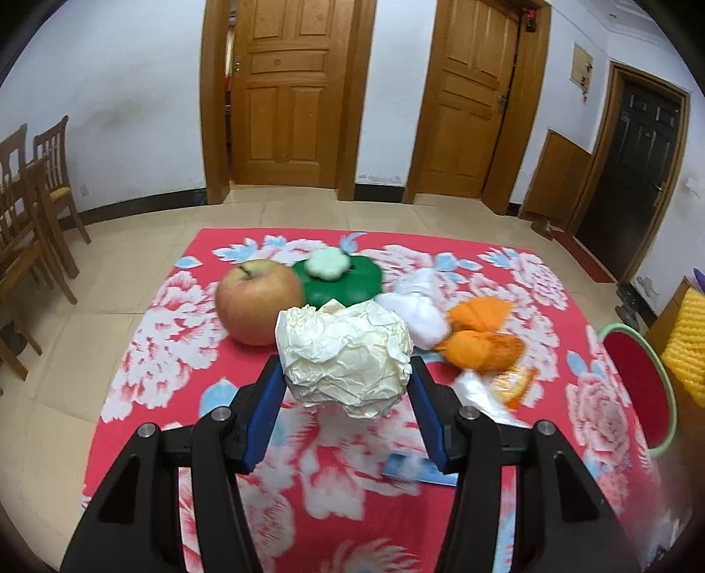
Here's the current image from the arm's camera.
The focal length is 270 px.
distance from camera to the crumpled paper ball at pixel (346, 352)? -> roughly 9.8 cm
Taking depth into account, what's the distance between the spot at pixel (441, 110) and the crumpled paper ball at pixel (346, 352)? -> roughly 210.6 cm
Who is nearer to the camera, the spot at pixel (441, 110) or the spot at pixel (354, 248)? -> the spot at pixel (354, 248)
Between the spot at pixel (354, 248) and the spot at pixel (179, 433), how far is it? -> roughly 29.0 cm
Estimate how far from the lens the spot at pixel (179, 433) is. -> roughly 6.6 cm
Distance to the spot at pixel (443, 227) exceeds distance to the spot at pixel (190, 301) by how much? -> roughly 140.5 cm
